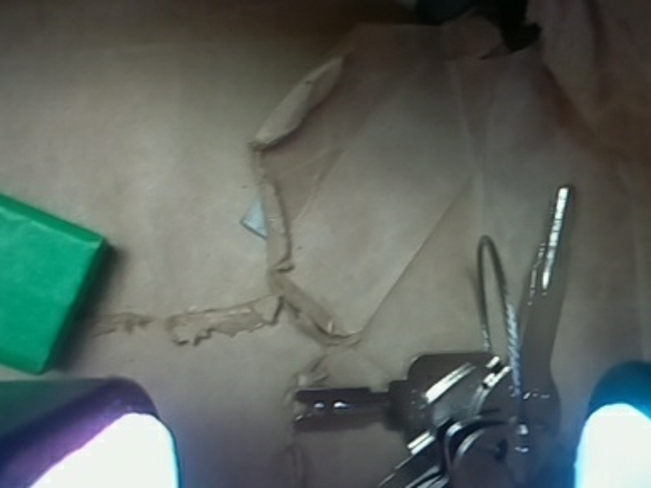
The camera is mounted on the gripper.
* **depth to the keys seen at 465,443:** 124 millimetres.
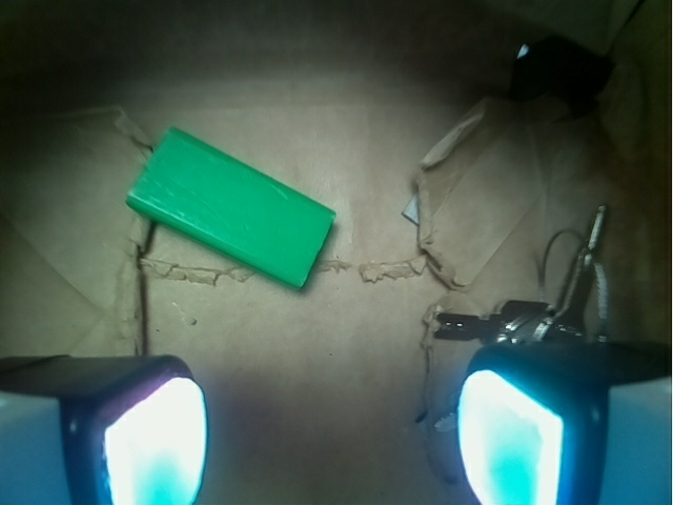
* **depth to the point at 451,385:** 128 millimetres.
